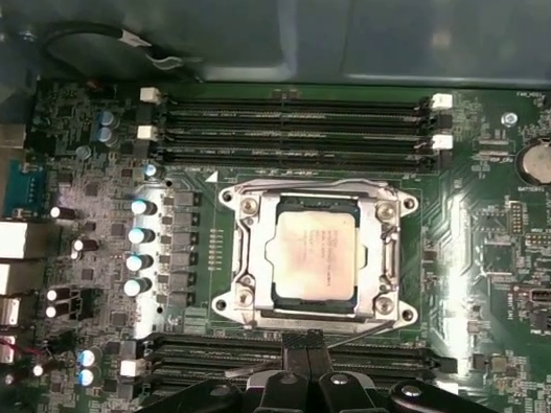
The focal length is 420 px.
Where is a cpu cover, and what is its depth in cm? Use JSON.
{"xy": [381, 252], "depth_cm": 20.5}
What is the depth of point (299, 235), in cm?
20.6
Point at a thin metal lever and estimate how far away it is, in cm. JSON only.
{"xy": [366, 330], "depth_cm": 20.5}
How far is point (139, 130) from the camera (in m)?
0.207
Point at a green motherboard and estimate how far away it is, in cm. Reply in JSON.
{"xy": [492, 248], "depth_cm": 20.9}
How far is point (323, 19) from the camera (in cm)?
16.2
